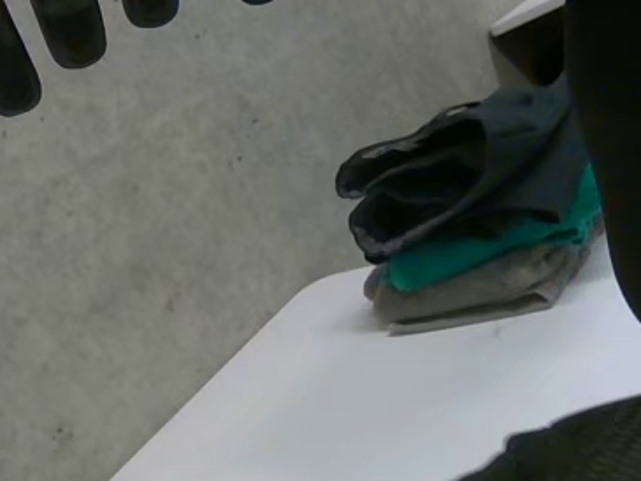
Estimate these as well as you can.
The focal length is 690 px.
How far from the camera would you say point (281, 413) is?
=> It's 66.1 centimetres away.
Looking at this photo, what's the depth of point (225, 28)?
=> Its depth is about 101.2 centimetres.
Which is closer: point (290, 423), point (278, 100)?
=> point (290, 423)
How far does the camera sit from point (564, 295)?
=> Roughly 60.9 centimetres from the viewpoint.
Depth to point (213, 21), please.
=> Point (213, 21) sits about 99.6 centimetres away.
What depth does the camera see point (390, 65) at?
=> Somewhere near 134.9 centimetres.
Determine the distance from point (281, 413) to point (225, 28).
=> Around 60.1 centimetres.
